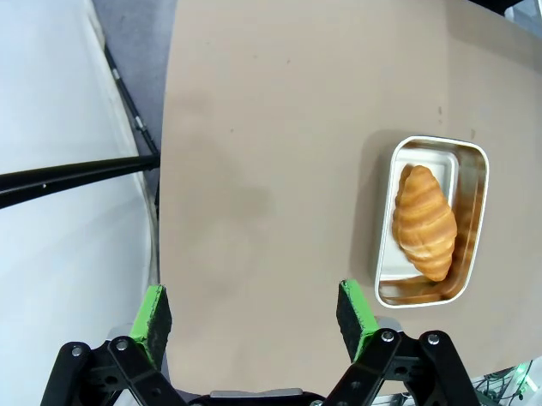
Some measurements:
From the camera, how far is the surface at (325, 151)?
33.9 centimetres

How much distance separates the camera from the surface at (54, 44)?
71.1 centimetres

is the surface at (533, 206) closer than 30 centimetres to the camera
no

